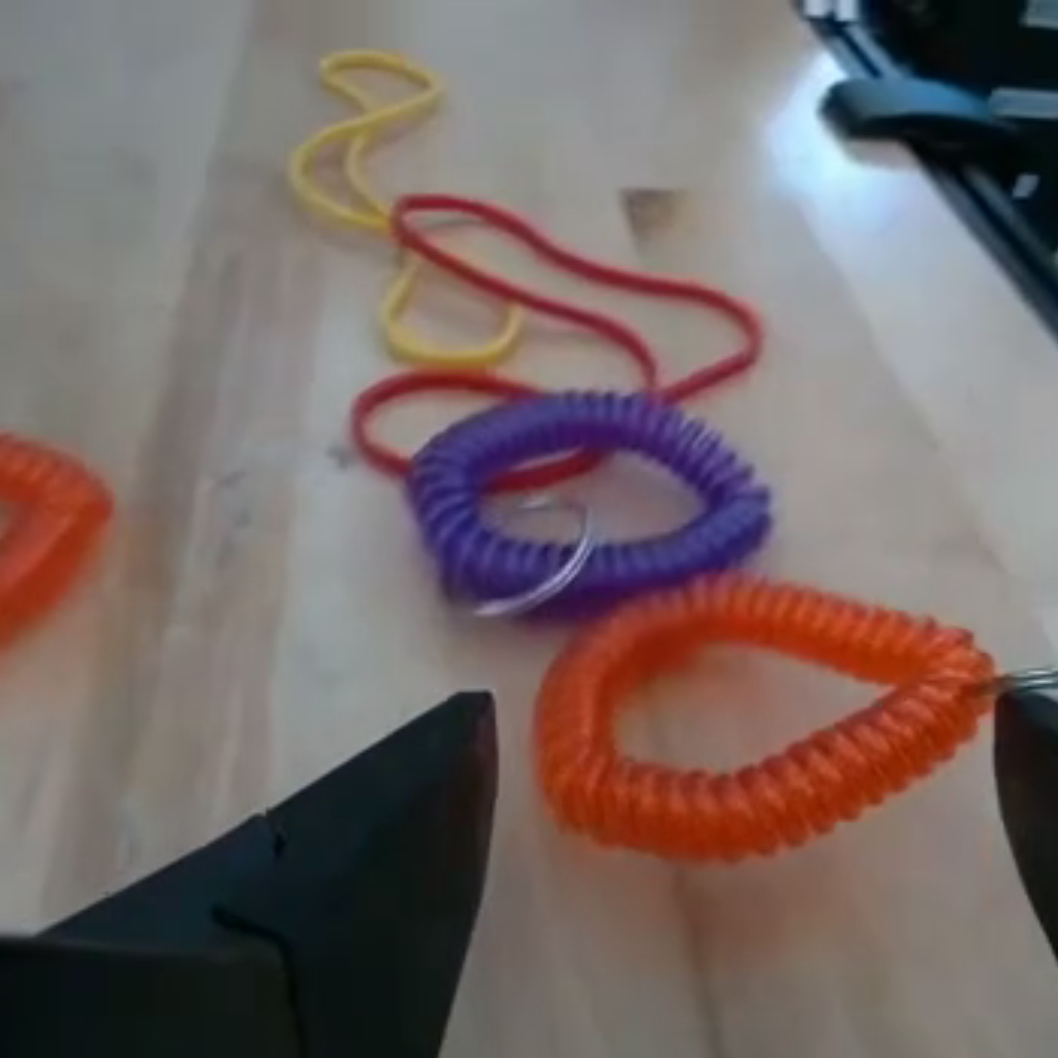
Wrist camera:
direction to move the orange coil at (678, 814) to reach the purple coil at (497, 563), left or right: left
Looking at the image, the orange coil at (678, 814) is positioned relative to the purple coil at (497, 563) in this vertical direction: down.
